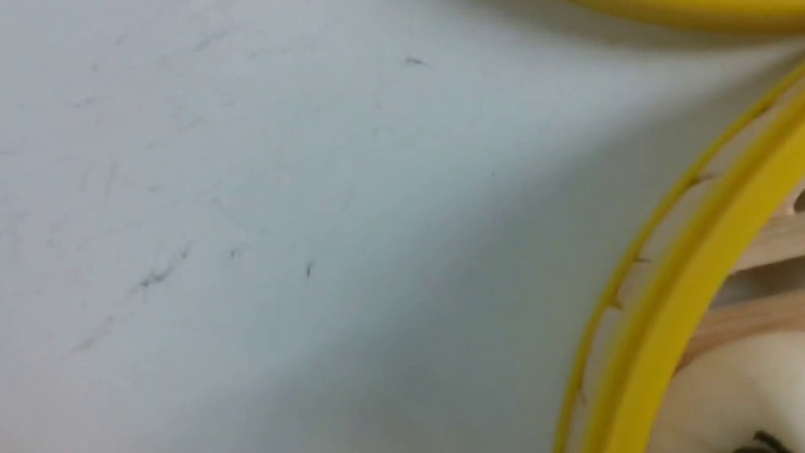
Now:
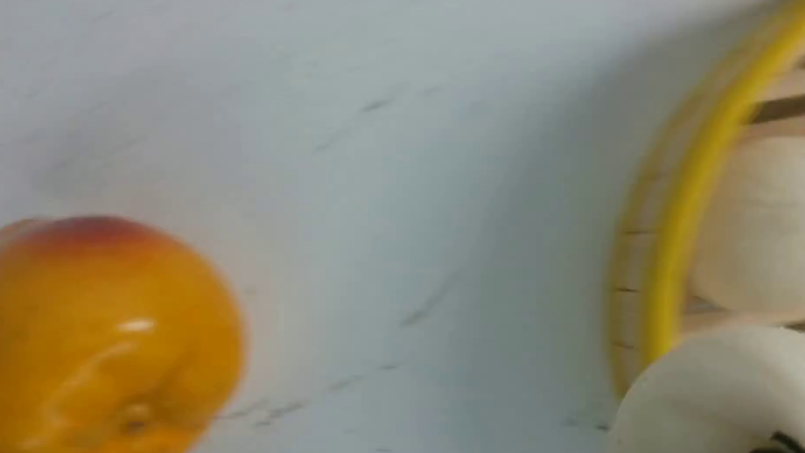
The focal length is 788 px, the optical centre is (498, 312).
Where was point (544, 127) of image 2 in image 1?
[441, 303]
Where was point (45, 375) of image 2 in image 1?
out of view
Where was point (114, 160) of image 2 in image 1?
out of view
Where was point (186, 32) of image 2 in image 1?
out of view
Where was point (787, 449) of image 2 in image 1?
on the gripper
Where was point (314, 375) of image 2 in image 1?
out of view
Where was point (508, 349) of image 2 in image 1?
out of view
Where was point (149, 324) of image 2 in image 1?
out of view
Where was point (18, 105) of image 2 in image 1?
out of view
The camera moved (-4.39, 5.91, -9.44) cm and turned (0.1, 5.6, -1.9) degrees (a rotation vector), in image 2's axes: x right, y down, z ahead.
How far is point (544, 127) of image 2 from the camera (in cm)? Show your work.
Match in image 1: (441, 303)
Lens distortion: small
Without the rotation = (441, 303) rotated by (-0.1, -5.6, 1.9) degrees = (363, 301)
Parallax in x = 363 - 544 = -181 px
Pixels from centre = 363 - 498 = -135 px
Depth = (focal length * move right - pixels from centre * move ahead) / parallax = (788 * (-4.39) - (-135) * (-9.44)) / (-181) = (-3459.32 - 1274.4) / (-181) = -4733.72 / (-181) = 26.2 cm
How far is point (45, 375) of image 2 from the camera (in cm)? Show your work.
Match in image 1: out of view, so can't triangulate
Depth: about 19.1 cm
